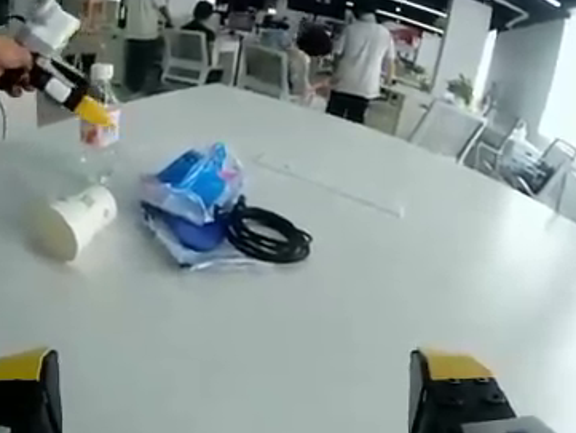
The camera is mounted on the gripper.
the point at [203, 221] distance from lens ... 400 millimeters
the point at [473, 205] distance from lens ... 744 millimeters
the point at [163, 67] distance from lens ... 2907 millimeters
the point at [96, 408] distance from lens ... 189 millimeters
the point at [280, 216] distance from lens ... 458 millimeters
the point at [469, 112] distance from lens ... 1503 millimeters
